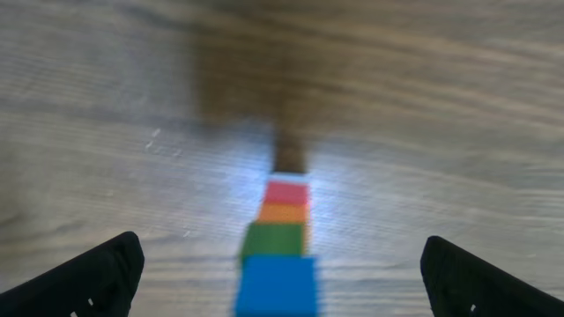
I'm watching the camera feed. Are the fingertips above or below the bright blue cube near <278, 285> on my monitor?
Above.
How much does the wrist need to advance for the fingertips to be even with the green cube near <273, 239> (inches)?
0.8 inches.
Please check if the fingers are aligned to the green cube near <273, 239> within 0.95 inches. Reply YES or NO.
YES.
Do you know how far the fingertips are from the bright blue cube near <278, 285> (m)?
0.012 metres.
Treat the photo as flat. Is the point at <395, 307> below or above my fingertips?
Below.
